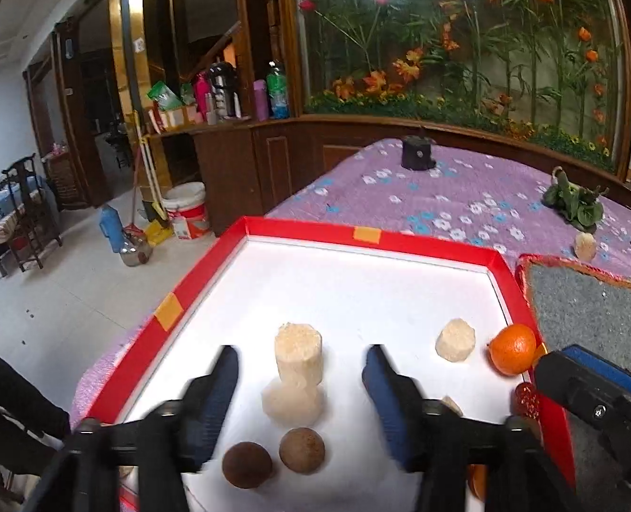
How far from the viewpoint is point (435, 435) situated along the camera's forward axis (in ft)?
0.205

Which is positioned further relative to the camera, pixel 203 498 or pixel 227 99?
pixel 227 99

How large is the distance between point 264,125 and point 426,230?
1.288 meters

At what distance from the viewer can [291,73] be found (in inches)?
50.88

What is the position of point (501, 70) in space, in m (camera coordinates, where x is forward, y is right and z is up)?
(0.964, 0.890, 0.894)

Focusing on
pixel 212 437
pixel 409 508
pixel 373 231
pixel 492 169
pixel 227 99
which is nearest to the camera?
pixel 212 437

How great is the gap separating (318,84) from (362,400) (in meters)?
1.568

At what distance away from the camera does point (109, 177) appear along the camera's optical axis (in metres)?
3.411

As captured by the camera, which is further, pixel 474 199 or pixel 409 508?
pixel 474 199

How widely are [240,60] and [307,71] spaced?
0.389 meters

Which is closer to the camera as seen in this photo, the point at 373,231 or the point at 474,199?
the point at 373,231

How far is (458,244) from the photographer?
0.256 meters

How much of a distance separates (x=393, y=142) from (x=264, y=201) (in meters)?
1.032

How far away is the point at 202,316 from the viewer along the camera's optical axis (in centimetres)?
21.1

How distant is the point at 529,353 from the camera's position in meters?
0.141

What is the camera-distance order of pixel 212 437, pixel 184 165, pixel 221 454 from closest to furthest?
pixel 212 437, pixel 221 454, pixel 184 165

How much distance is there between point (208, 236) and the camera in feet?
6.363

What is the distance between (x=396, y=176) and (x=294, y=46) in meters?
1.196

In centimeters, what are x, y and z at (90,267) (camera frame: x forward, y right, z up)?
(173.7, -170.3, -5.8)

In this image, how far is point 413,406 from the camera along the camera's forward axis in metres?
0.077

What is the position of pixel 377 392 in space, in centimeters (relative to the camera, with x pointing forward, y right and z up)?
(9.7, 2.3, -4.9)

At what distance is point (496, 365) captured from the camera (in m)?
0.155

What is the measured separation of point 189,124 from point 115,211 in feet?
2.660
